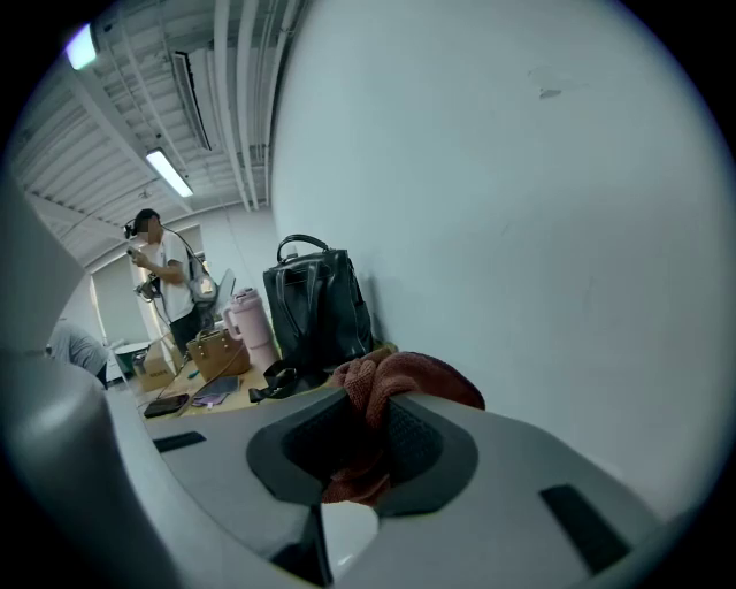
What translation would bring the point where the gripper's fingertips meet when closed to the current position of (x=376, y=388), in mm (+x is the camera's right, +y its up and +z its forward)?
(12, 0, -14)

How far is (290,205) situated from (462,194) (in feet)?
5.00

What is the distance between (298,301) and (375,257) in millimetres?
226

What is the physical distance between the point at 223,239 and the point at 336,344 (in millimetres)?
3987

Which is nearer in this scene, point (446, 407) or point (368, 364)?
point (446, 407)

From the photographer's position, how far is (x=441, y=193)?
0.24 metres

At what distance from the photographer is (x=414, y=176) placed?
266 millimetres

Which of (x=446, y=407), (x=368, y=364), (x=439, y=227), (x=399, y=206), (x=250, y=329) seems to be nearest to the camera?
(x=446, y=407)

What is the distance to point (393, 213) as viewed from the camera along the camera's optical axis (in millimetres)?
342

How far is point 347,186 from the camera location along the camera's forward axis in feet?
1.53

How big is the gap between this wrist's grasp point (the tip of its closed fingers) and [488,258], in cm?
22.2

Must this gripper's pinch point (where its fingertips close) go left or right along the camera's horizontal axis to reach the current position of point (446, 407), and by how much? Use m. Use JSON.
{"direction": "right", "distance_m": 0.046}

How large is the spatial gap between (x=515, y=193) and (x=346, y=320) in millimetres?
396

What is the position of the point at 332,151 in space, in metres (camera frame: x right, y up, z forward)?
(-0.118, 0.490, 0.483)

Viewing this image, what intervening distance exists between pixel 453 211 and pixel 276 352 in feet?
1.91

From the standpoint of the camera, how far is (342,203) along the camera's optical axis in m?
0.53

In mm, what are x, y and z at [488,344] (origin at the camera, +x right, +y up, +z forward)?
(187, -76, 232)

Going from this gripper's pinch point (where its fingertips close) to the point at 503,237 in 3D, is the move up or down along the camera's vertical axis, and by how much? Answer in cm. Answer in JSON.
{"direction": "up", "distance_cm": 12.6}

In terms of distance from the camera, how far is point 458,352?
28.8 centimetres

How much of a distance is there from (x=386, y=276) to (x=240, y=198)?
13.600 feet

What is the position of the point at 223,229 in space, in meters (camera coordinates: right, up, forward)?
(-2.972, 1.363, 2.847)

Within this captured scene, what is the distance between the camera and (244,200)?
267.3 cm

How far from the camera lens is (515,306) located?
0.18 meters

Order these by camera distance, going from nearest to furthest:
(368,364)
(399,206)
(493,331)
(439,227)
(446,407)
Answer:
(446,407)
(368,364)
(493,331)
(439,227)
(399,206)

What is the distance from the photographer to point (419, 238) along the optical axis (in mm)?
304

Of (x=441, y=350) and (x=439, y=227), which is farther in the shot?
(x=441, y=350)

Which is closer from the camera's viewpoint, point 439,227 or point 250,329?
point 439,227
